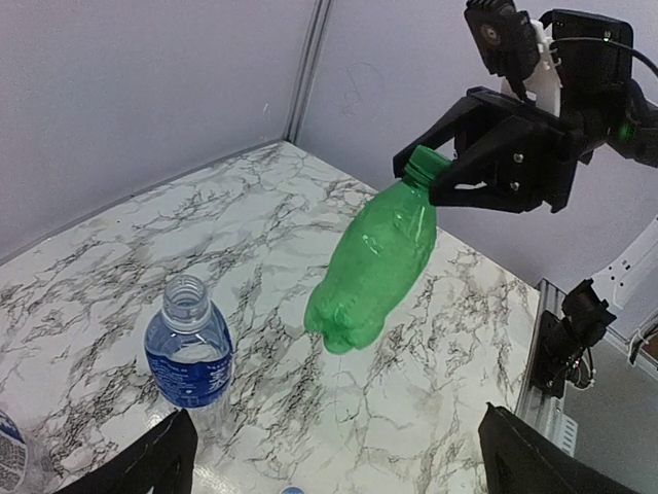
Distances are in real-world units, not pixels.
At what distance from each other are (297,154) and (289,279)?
15.83 inches

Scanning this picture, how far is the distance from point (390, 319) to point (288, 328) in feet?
0.49

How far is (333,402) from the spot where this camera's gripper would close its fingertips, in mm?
307

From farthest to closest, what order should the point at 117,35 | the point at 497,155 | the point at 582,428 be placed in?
the point at 582,428 → the point at 117,35 → the point at 497,155

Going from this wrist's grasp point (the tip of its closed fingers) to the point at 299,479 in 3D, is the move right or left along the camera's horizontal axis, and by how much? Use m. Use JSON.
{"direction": "left", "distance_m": 0.037}

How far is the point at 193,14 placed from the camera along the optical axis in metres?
0.46

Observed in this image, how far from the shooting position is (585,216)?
0.58 meters

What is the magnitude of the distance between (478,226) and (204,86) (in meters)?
0.64

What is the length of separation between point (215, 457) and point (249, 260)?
0.953 ft

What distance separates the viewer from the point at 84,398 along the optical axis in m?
0.29

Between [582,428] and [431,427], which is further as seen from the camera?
[582,428]

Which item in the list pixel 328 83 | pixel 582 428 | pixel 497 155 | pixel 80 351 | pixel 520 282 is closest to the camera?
pixel 497 155

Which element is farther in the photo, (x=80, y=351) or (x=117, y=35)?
(x=117, y=35)

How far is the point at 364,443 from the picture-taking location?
34.6 cm

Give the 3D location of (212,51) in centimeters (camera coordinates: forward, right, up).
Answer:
(53.8, -22.7, 37.1)

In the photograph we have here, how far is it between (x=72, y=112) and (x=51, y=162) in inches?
3.20

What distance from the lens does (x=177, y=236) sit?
1.660 ft

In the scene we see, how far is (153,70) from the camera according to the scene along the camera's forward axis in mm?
464

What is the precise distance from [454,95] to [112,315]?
71.1 centimetres

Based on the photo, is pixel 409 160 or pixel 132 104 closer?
pixel 409 160

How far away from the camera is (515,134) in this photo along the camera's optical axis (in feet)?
0.59

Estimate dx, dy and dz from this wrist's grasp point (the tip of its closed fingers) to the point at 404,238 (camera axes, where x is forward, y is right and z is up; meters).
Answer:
(0.120, 0.042, 0.063)

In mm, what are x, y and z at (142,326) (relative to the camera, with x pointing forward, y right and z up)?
(377, -238, -90)

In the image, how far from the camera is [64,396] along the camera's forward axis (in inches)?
11.00

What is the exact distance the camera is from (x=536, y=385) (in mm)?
460

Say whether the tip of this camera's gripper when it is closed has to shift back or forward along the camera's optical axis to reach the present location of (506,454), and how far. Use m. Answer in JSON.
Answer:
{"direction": "back", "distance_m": 0.017}

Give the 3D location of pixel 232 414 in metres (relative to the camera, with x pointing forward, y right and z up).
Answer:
(0.335, -0.110, -0.172)
